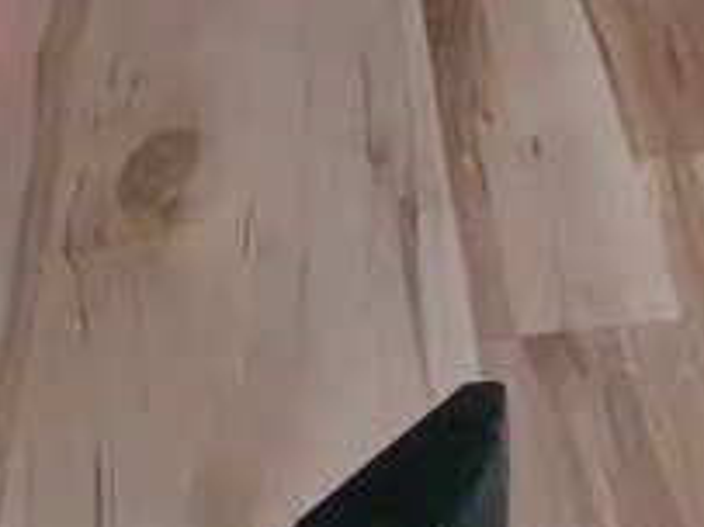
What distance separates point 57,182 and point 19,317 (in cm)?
4.0

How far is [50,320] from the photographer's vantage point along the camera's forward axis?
0.24 m

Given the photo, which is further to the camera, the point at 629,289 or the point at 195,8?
the point at 195,8

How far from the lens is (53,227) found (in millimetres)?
263

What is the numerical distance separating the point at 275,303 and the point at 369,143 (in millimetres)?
53

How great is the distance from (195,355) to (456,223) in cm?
6.3

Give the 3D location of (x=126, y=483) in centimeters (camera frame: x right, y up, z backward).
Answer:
(-4.0, -4.0, -21.6)

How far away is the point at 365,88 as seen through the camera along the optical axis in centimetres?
28.8

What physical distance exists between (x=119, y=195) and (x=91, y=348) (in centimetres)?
4.4

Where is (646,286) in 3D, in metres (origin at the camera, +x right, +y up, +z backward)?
(0.063, -0.005, -0.236)

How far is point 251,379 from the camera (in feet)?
0.75

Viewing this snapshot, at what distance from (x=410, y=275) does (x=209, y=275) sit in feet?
0.14

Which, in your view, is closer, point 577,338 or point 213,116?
point 577,338

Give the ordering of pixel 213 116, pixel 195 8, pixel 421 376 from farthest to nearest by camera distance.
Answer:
pixel 195 8, pixel 213 116, pixel 421 376

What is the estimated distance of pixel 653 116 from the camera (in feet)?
0.90

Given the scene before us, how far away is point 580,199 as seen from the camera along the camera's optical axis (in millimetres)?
255

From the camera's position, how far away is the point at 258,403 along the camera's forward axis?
0.740 feet

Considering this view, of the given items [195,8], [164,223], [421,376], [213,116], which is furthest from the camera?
[195,8]

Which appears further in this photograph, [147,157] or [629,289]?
[147,157]

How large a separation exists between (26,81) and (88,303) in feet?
0.26

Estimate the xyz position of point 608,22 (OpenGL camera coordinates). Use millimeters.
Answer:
(70, 66, -300)

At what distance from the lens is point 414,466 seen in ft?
0.28

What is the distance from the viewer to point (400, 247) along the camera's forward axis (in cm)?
25.0
